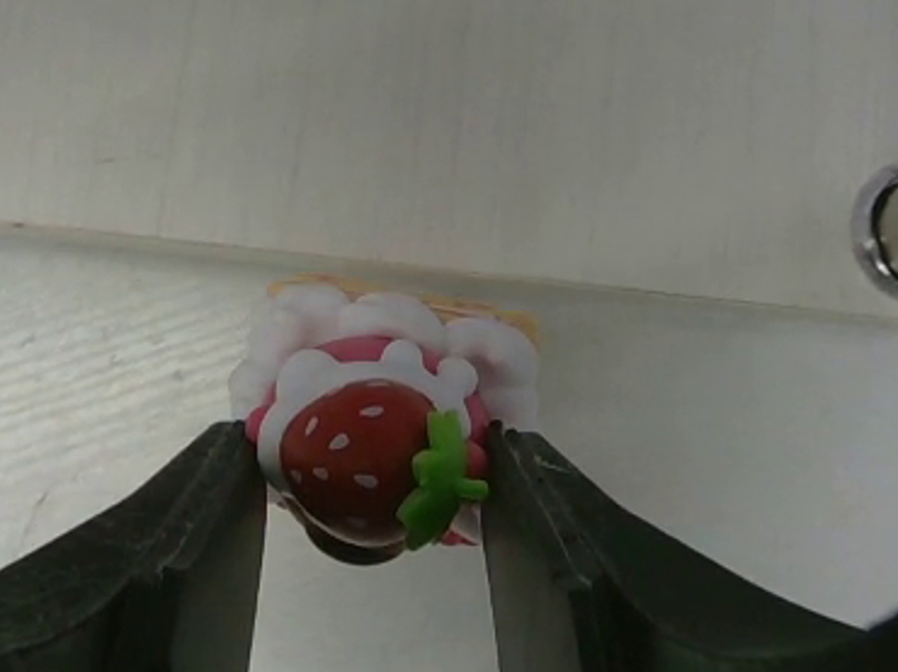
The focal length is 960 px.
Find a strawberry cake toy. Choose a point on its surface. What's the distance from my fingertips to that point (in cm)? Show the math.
Where the fingertips would meet: at (359, 408), depth ~ 14.9 cm
Strawberry cake toy: at (370, 394), depth ~ 12.9 cm
Forward = object depth - fingertip depth = 12.9 - 14.9 = -2.0 cm
Right of the fingertips ~ 0.2 cm
Down from the fingertips ~ -0.4 cm
Total distance = sqrt(forward**2 + right**2 + down**2) = sqrt((-2.0)**2 + 0.2**2 + (-0.4)**2) = 2.0 cm
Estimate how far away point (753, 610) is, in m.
0.07
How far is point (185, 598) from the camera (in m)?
0.08
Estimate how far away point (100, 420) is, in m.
0.25
